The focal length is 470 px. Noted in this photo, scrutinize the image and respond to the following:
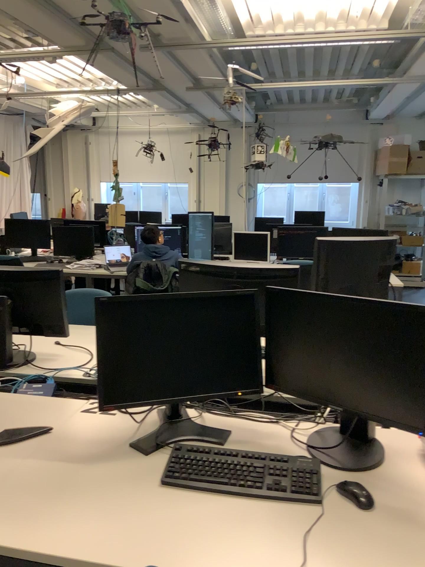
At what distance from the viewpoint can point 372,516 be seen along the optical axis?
1.22m

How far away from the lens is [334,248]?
2.04 meters

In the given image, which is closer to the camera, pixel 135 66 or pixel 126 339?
pixel 126 339

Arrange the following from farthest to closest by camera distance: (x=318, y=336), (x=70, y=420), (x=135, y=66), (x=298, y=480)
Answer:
(x=135, y=66) > (x=70, y=420) > (x=318, y=336) > (x=298, y=480)

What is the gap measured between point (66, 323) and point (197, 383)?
5.18 feet

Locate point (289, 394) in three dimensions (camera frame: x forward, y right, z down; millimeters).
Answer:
(1608, 268, 400)

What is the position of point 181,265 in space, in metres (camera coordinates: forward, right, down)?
(2.21, -0.14, -0.05)

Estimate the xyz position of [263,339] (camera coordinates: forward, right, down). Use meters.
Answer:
(1.65, 0.18, 0.22)

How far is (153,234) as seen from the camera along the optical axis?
4754 millimetres

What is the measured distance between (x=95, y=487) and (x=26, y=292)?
4.06ft

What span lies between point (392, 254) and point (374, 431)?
2.72 feet

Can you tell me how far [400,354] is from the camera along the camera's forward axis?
1315mm

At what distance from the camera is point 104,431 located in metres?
1.62

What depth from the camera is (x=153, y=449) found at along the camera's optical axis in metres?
1.52

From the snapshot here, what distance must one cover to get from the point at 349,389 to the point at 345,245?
2.56ft

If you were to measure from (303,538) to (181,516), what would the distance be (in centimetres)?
31

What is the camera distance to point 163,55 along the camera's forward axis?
4.33m

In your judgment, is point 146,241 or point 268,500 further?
point 146,241

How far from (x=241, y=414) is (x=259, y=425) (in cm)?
10

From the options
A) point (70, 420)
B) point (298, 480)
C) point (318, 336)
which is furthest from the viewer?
point (70, 420)

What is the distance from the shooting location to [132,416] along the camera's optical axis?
1732mm

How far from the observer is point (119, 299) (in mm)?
1521

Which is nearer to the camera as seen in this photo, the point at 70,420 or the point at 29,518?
the point at 29,518
